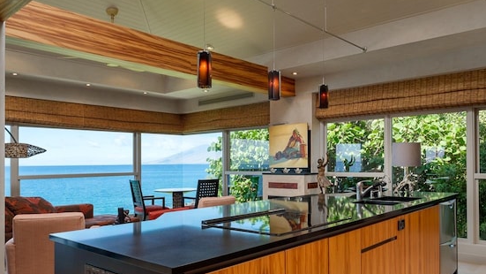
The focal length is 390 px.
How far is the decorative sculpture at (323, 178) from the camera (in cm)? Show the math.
Opposite edges: (322, 157), (324, 193)
True size ≈ 40.3 cm
Apparent size = √((324 - 322)² + (193 - 157)²) = 36 px
Depth = focal length · true size / apparent size = 390 · 40.3 / 36 = 436.6 cm
